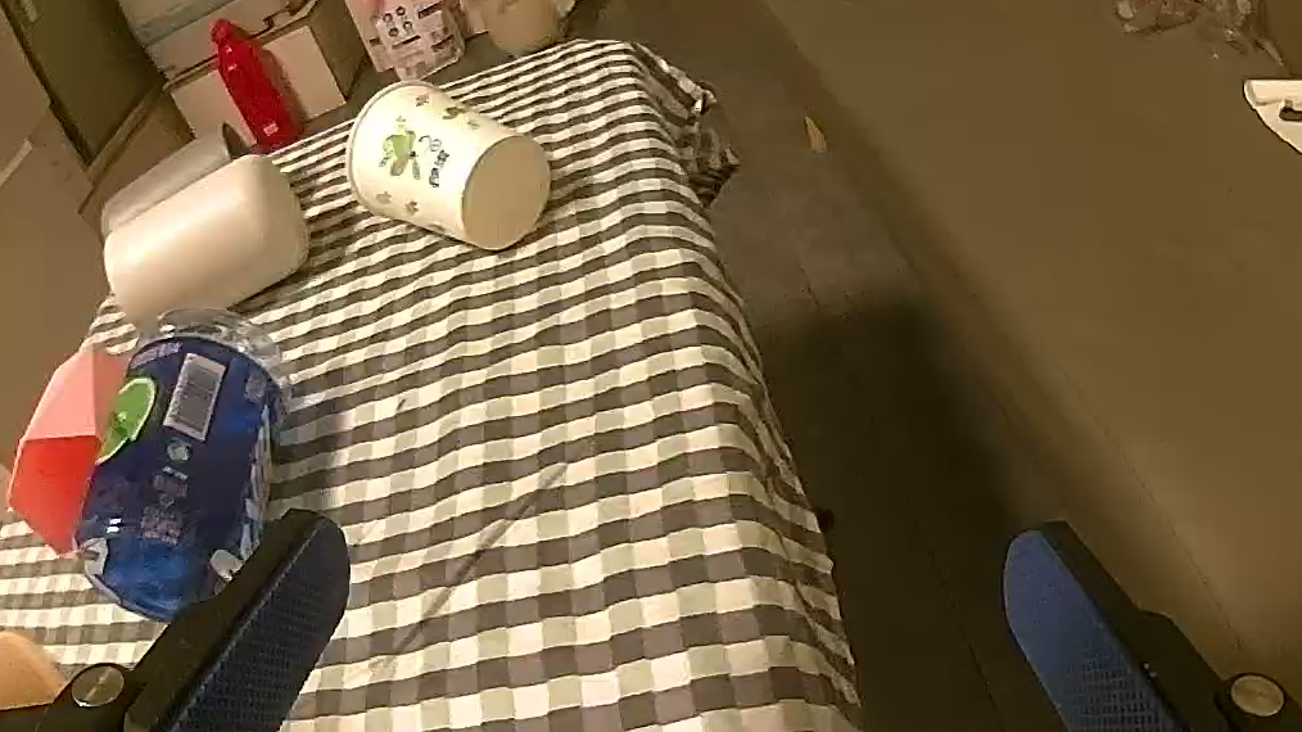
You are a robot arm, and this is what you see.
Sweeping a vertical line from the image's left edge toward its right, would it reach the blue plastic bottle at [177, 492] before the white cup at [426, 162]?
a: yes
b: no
a

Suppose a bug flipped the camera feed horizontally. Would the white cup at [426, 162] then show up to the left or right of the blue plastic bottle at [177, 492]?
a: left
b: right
a

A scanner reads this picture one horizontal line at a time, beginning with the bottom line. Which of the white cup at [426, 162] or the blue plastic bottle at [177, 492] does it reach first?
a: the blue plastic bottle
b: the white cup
a

